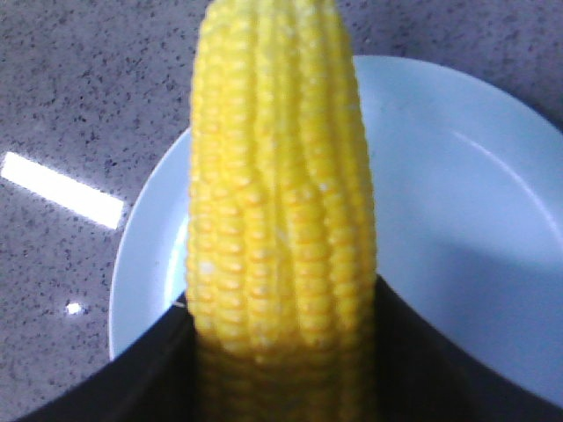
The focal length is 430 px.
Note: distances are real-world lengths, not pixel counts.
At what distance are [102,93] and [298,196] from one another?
0.177 meters

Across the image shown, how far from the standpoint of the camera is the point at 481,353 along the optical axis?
145mm

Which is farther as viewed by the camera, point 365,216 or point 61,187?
point 61,187

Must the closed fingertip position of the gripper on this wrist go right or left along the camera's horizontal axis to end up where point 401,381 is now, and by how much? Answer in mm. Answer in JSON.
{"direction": "right", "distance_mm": 17}

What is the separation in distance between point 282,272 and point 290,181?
0.018 metres

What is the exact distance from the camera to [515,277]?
0.144 m

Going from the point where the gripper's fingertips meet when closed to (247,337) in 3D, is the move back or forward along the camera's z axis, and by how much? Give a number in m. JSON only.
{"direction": "back", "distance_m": 0.031}

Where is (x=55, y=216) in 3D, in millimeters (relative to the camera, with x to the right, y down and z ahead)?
(-117, 8, 230)

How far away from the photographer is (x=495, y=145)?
0.141m

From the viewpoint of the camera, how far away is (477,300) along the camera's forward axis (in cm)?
14.7

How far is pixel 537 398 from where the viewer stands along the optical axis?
0.206ft

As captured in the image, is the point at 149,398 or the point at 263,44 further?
the point at 263,44

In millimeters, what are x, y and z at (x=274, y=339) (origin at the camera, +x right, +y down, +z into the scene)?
(-1, 27, 85)

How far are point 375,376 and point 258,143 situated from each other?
49 millimetres

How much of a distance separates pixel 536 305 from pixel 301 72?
0.362 ft

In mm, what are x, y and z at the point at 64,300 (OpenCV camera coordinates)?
(-109, 50, 222)

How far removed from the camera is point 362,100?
156mm

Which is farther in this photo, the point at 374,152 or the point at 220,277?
the point at 374,152

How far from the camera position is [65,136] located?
0.233 metres

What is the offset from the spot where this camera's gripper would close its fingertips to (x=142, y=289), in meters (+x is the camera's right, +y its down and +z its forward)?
(-0.061, 0.006, 0.070)

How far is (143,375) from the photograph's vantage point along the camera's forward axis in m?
0.070

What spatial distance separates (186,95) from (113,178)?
0.184ft

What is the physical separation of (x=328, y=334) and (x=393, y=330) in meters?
0.013

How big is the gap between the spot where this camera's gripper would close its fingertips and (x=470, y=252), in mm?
71

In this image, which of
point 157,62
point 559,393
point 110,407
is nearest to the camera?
point 110,407

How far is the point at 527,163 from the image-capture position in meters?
0.137

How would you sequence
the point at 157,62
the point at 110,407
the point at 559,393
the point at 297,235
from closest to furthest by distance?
1. the point at 110,407
2. the point at 297,235
3. the point at 559,393
4. the point at 157,62
